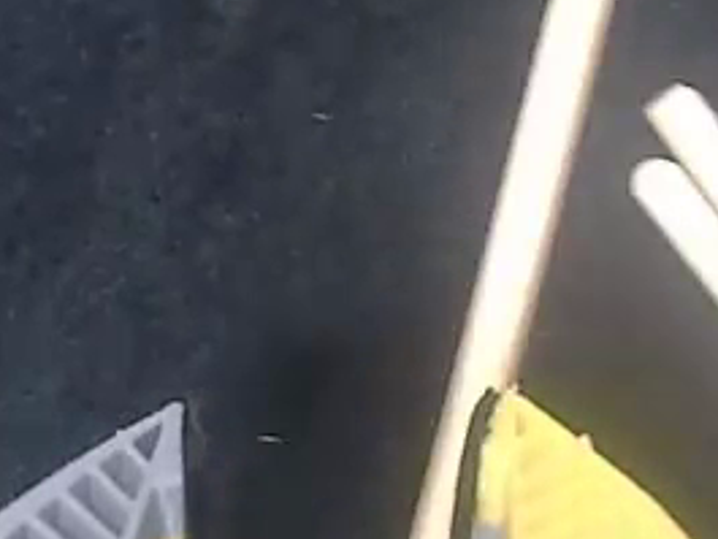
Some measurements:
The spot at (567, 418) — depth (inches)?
Measured from the camera, the spot at (567, 418) is 5.8 inches away.
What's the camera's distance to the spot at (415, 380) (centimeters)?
The range from the camera to the spot at (415, 380) is 14.5 centimeters.
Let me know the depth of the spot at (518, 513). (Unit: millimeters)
The distance between the lens and the spot at (518, 513) is 112 millimeters.
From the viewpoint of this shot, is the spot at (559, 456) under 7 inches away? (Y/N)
Y
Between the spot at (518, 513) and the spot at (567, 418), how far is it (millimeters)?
A string stretched from the spot at (567, 418) to the spot at (518, 513) would measure 38 millimeters.
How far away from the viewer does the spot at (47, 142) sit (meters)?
The depth of the spot at (47, 142) is 0.137 meters.
